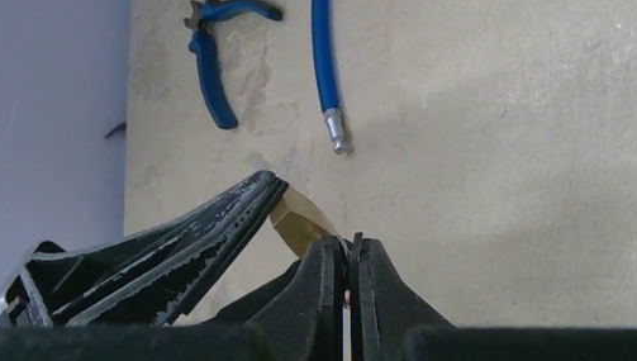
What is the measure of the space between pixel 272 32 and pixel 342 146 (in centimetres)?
14.3

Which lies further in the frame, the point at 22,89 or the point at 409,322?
the point at 22,89

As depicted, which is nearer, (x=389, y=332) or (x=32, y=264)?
(x=389, y=332)

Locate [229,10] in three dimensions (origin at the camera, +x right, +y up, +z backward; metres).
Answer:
(-0.077, 0.149, -0.480)

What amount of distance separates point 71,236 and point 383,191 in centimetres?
46.1

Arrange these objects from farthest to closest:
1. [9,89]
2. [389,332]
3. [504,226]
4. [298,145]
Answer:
1. [9,89]
2. [298,145]
3. [504,226]
4. [389,332]

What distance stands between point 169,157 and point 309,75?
0.24 m

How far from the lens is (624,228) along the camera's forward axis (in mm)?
228

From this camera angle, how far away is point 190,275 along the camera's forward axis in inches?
6.69

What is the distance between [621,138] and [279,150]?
0.846ft

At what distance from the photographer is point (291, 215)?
0.576 feet

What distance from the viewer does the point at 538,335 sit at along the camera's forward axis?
34 millimetres

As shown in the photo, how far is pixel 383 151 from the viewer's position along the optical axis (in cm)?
34.3

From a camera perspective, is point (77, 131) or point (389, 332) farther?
point (77, 131)

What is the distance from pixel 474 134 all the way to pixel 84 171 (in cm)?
53.5

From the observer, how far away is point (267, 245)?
43.3 centimetres

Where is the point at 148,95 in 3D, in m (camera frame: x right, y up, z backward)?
(-0.194, 0.098, -0.643)

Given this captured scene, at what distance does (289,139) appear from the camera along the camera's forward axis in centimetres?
42.2

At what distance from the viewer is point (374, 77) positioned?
1.162 feet

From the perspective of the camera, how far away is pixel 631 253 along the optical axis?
22.5 centimetres

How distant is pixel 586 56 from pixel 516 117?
45 millimetres

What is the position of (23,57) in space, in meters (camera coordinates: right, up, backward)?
(-0.345, 0.145, -0.659)

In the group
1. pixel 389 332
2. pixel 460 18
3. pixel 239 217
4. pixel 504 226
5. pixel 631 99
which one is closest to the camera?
pixel 389 332
